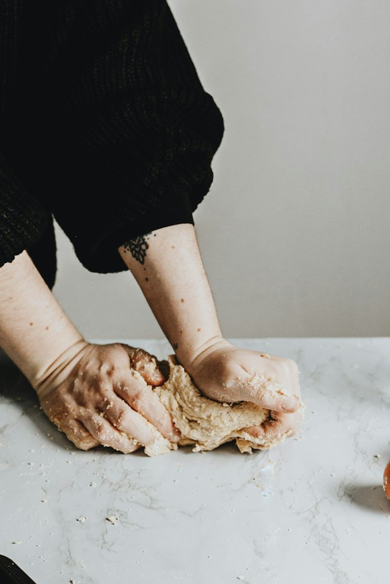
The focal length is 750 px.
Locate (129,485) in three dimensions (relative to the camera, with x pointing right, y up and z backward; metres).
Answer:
(-0.07, -0.20, -0.78)

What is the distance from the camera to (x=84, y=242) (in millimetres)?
946

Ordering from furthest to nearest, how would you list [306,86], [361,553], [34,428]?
[306,86] → [34,428] → [361,553]

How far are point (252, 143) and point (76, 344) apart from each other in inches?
35.5

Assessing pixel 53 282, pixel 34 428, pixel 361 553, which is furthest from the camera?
pixel 53 282

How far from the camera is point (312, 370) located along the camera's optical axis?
3.14 ft

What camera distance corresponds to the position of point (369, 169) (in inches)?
66.2

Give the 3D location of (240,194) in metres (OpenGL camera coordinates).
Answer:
(0.11, 0.22, -1.74)

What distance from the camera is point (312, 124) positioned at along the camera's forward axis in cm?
165

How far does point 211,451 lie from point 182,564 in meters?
0.18

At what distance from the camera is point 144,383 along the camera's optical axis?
2.81 feet

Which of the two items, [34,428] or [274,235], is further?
[274,235]

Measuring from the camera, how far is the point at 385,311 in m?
1.84

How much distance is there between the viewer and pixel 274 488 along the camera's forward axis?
0.76m

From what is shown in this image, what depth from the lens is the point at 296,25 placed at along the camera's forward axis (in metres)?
1.57

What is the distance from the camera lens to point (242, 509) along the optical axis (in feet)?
2.40

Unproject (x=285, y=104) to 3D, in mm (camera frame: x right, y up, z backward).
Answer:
(198, 410, -1643)

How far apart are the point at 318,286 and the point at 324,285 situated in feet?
0.05

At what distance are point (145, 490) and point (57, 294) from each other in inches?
48.2

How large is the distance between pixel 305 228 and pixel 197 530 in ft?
3.78

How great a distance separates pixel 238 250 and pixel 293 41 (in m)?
0.49

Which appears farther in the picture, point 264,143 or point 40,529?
point 264,143

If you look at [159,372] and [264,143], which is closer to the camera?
[159,372]
